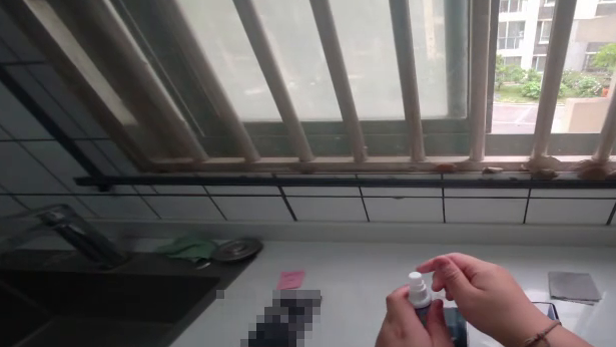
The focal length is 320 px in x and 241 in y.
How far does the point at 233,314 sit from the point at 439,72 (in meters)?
0.631

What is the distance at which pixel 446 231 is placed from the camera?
0.572m

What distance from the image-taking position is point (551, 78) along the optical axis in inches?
14.54

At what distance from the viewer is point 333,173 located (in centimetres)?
60.6

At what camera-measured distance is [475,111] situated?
0.444 metres

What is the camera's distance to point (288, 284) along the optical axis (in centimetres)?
57.5

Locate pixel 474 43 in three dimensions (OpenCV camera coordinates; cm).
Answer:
(21.3, -23.2, 40.3)

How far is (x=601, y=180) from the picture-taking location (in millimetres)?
390

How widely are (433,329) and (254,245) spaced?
48.6 centimetres

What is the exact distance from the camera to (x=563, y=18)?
0.335m

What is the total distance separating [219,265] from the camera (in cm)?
69.9

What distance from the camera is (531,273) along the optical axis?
0.531m

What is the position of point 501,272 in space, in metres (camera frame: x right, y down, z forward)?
(0.195, 0.139, 0.283)

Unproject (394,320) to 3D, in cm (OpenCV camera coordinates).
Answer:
(8.1, 19.9, 30.4)
